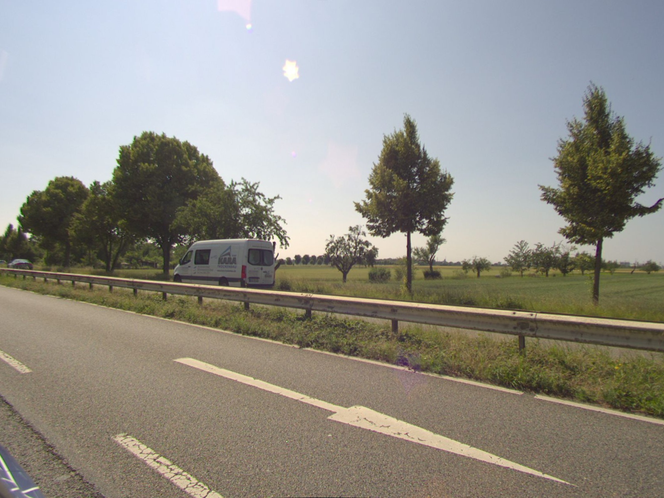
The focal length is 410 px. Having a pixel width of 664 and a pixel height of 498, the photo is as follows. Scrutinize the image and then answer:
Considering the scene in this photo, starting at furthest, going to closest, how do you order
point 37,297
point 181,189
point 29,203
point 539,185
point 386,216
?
point 29,203 → point 181,189 → point 386,216 → point 539,185 → point 37,297

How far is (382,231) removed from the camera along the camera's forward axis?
23986mm

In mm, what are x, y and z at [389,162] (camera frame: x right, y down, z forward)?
(3263, -4801, 23764)

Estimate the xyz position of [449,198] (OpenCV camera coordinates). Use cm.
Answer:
(692, -287, 2452)

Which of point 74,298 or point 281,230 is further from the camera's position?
point 281,230

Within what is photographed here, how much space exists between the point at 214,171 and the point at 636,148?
114 feet

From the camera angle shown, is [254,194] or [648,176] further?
[254,194]

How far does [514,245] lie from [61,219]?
78.4 meters

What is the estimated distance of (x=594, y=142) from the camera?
58.0 feet

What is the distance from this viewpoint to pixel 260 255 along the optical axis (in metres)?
18.0

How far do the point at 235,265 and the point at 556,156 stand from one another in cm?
1500

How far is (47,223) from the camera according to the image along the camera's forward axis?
207ft

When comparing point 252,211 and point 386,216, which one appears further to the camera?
point 252,211

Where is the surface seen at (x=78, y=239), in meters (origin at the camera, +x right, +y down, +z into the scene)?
(-35.93, -1.31, 57.92)

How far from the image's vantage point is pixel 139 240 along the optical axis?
49.3 m

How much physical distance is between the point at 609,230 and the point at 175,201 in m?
32.3

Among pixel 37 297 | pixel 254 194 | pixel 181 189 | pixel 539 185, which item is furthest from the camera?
pixel 181 189

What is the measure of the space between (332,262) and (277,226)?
49.3ft

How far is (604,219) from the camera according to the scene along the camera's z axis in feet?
54.9

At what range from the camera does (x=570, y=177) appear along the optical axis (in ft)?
59.2

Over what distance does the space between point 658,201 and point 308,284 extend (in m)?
17.0

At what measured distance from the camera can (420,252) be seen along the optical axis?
195 ft

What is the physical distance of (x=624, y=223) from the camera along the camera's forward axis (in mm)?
16421
